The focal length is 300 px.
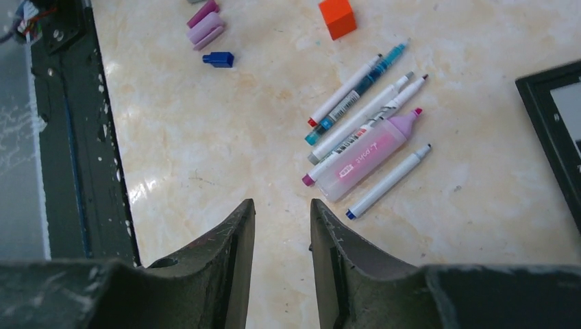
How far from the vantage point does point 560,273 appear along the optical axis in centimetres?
3.5

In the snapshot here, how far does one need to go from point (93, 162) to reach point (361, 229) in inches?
12.75

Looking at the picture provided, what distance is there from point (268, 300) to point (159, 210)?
149 millimetres

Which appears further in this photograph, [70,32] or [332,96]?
[70,32]

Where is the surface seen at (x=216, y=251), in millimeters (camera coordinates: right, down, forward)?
(-21, 24, 84)

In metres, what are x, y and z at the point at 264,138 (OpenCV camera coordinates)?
(-0.026, -0.027, 0.286)

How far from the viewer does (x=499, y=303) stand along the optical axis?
32 millimetres

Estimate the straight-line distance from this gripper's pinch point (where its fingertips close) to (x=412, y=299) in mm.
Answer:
112

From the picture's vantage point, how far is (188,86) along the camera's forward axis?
0.332m

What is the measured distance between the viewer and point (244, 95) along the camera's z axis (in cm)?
30.3

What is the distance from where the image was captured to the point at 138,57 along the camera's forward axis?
36.9 centimetres

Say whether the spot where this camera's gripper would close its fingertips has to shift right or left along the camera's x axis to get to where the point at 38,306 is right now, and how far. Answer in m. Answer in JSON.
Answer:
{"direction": "left", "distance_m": 0.023}

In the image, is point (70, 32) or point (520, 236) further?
point (70, 32)

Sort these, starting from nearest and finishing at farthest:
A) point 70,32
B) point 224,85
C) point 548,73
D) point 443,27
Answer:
1. point 548,73
2. point 443,27
3. point 224,85
4. point 70,32

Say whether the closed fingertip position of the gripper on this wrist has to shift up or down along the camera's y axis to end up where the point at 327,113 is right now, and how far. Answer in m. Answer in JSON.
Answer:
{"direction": "up", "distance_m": 0.067}

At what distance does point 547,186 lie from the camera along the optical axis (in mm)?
203

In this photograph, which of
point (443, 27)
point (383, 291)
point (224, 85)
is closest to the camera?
point (383, 291)

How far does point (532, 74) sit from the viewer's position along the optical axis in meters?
0.200

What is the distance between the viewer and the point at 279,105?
0.941ft

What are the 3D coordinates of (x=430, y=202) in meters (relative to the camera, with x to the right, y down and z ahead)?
(0.107, 0.028, 0.226)

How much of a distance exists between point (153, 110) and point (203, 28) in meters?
0.109

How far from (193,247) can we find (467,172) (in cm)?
21.1

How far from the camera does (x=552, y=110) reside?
0.634ft

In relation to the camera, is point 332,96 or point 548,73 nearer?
point 548,73

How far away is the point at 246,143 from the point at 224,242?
0.679 feet

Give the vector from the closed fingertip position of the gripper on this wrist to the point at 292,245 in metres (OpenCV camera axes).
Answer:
(0.006, 0.048, 0.107)

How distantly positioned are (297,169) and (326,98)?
71mm
